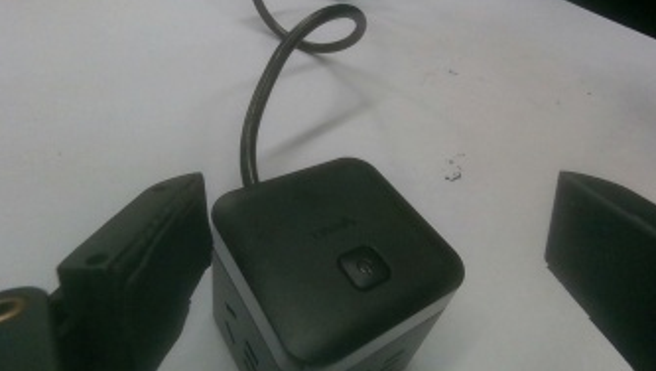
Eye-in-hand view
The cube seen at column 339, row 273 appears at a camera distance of 11.5 cm.
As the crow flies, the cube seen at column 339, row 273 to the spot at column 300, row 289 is 1.2 cm.
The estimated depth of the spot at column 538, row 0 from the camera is 51.6 cm.
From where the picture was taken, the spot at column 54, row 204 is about 18.9 cm away.
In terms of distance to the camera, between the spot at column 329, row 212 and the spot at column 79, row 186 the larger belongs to the spot at column 79, row 186.
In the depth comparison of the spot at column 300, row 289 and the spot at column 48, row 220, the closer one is the spot at column 300, row 289.
